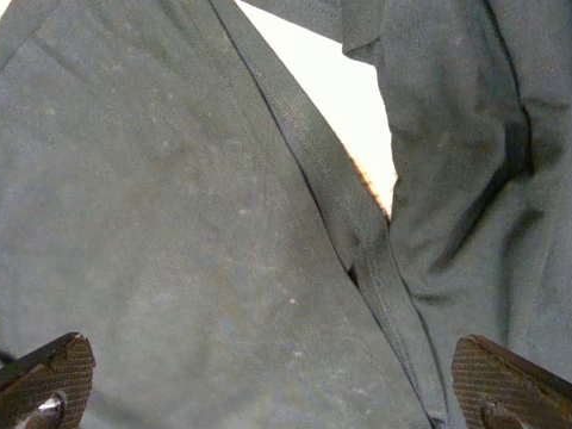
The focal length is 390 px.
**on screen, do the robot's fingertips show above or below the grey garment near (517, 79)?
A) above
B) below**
B) below

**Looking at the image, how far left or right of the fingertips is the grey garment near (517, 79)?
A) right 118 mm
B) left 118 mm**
A) right 118 mm

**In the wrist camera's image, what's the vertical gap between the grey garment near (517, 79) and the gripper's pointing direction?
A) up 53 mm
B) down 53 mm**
A) up 53 mm

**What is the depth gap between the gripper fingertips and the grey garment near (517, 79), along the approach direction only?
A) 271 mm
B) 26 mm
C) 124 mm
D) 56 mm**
C) 124 mm

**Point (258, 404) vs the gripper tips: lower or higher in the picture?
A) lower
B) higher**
A) lower

